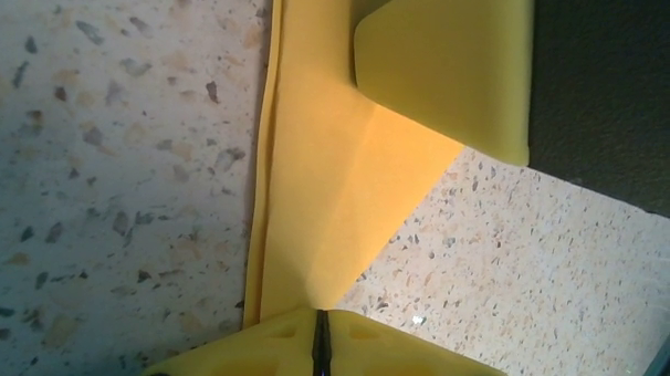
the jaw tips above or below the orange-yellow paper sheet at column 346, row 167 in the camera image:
Below.
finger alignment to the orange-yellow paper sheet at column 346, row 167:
5 mm to the right, then 31 mm up.
